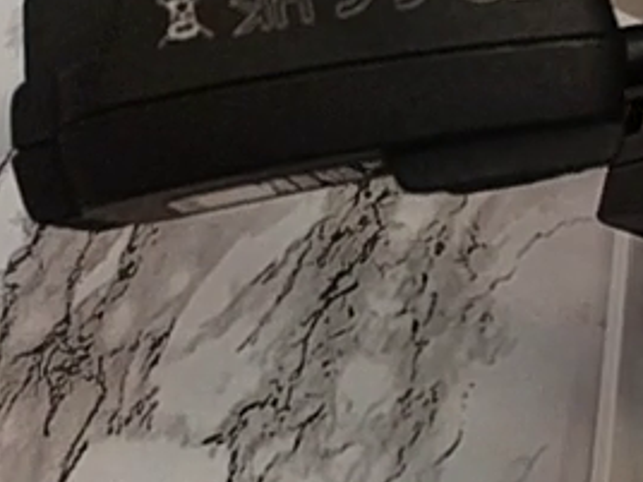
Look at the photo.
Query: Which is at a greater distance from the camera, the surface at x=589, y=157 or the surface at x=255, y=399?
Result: The surface at x=255, y=399.
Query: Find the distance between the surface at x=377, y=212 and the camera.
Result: Roughly 176 millimeters.
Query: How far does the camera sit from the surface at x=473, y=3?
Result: Roughly 63 millimeters.
